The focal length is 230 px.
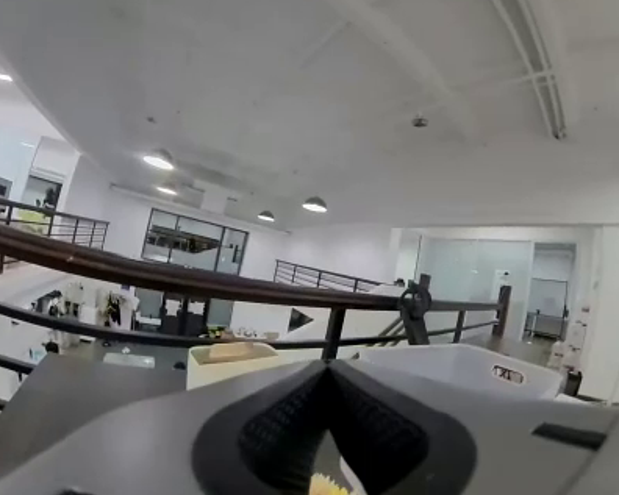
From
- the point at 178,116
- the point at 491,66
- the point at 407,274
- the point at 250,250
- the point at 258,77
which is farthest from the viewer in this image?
the point at 250,250

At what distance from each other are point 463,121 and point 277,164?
3532mm

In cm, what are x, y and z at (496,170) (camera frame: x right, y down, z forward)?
(305.2, -126.4, 314.4)

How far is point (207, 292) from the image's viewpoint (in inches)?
26.74

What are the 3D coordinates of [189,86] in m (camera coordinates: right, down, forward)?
(-1.687, -2.256, 2.737)

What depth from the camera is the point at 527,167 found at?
282.0 centimetres

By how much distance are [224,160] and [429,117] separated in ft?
13.137

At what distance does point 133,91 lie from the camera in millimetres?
2629

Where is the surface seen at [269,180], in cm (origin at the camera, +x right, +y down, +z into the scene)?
(-96.6, -163.0, 554.6)

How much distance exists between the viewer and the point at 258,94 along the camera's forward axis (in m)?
2.972

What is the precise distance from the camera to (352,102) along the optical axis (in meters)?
2.968

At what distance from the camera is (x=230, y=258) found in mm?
5890

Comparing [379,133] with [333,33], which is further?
[379,133]

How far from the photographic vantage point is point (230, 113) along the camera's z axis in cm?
335.8

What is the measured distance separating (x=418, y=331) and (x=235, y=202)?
5.618 m

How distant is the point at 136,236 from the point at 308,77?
512.4 cm

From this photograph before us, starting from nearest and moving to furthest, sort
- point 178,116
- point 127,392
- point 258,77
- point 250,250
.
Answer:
point 127,392, point 258,77, point 178,116, point 250,250

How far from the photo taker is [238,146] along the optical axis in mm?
4259

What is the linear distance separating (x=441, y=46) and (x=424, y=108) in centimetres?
101.3

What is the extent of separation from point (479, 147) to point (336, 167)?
2694 millimetres

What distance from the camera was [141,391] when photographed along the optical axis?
399mm

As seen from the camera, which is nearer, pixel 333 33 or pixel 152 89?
pixel 333 33

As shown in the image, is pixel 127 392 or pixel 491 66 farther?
pixel 491 66
